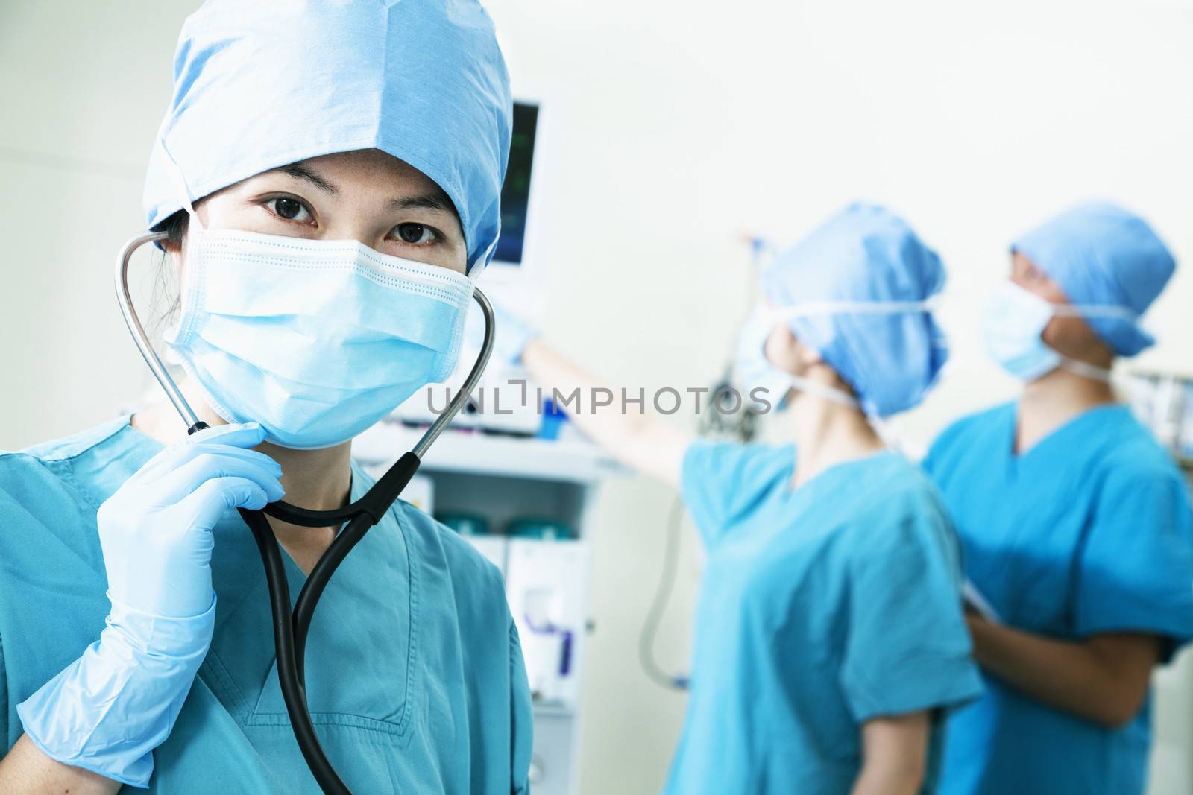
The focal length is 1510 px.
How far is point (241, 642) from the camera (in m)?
0.83
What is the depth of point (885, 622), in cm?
121.0
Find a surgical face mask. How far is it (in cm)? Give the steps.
Pixel: (312, 331)
Endpoints: (180, 322), (459, 341)
Apparent size = √((459 − 180)² + (341 − 322)²) = 280 px
Actual size ≈ 15.4 cm
Depth = focal length × actual size ÷ apparent size = 1510 × 15.4 ÷ 280 = 83.0 cm
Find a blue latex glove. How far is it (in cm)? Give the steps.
Pixel: (149, 606)
Endpoints: (81, 767), (228, 427)
Apparent size = √((228 − 81)² + (767 − 427)²) = 370 px
Actual size ≈ 18.5 cm
Depth = focal length × actual size ÷ apparent size = 1510 × 18.5 ÷ 370 = 75.5 cm
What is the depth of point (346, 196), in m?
0.84
